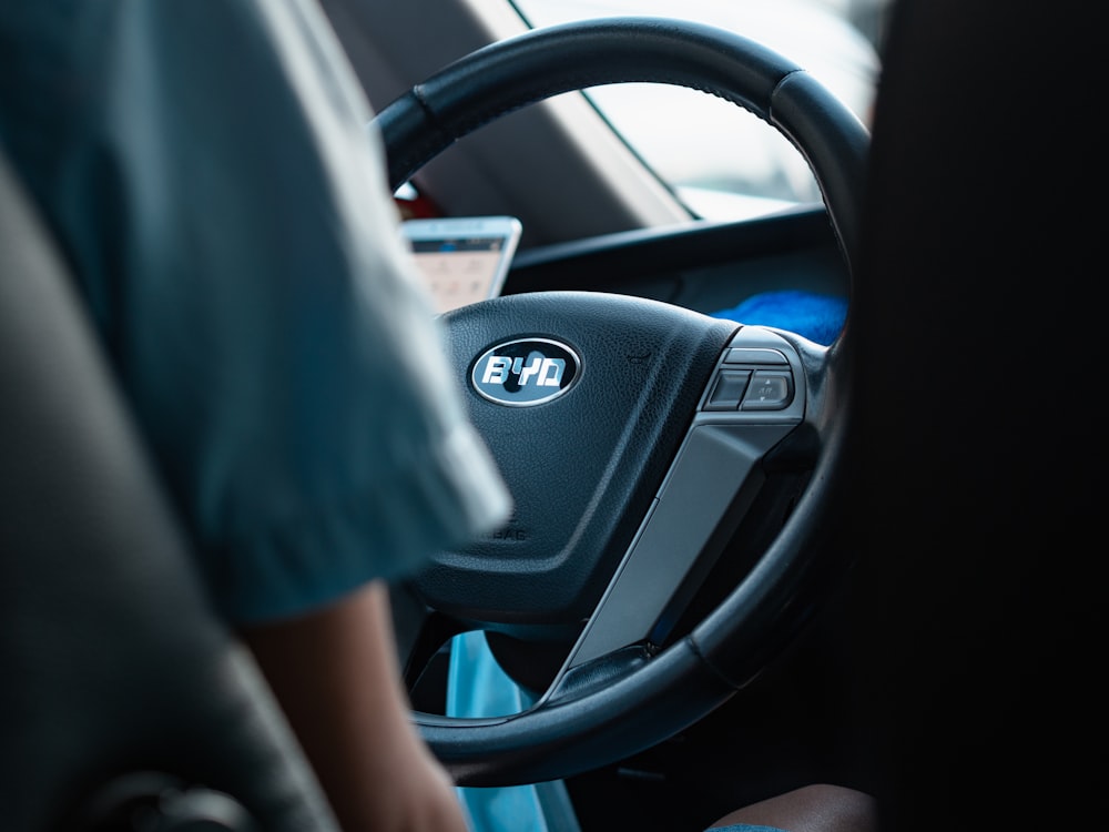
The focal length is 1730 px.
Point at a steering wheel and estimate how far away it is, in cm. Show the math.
Position in the image: (634, 439)
Opposite edges: (612, 761), (657, 18)
Size in pixels = sqrt((657 - 612)^2 + (761 - 18)^2) = 744 px
True size: about 37.1 cm
Depth = focal length * true size / size in pixels = 1730 * 37.1 / 744 = 86.3 cm
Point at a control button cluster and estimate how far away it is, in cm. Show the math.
Position in the image: (751, 381)
Opposite edges: (709, 391), (792, 373)
Size in pixels = sqrt((792 - 709)^2 + (391 - 373)^2) = 85 px
True size: about 4.2 cm
Depth = focal length * true size / size in pixels = 1730 * 4.2 / 85 = 85.5 cm
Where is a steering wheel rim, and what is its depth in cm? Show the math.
Position in the image: (821, 384)
Opposite edges: (649, 744), (654, 18)
Size in pixels = sqrt((654 - 649)^2 + (744 - 18)^2) = 726 px
True size: about 33.9 cm
Depth = focal length * true size / size in pixels = 1730 * 33.9 / 726 = 80.8 cm
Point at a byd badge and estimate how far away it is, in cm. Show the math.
Position in the image: (526, 372)
Opposite edges: (470, 379), (580, 364)
Size in pixels = sqrt((580 - 470)^2 + (379 - 364)^2) = 111 px
True size: about 5.9 cm
Depth = focal length * true size / size in pixels = 1730 * 5.9 / 111 = 92.0 cm
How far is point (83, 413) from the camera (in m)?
0.507
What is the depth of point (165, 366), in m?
0.519
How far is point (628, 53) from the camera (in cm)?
88.8
